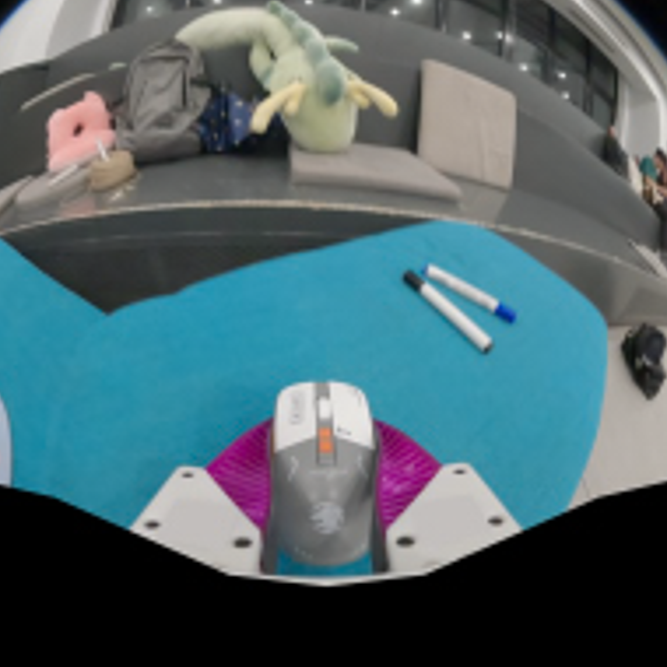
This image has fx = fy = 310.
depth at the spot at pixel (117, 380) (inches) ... 8.8
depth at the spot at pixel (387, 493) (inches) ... 3.8
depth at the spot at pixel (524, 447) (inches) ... 9.2
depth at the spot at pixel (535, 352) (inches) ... 13.1
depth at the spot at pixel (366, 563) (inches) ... 6.2
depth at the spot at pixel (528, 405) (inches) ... 10.7
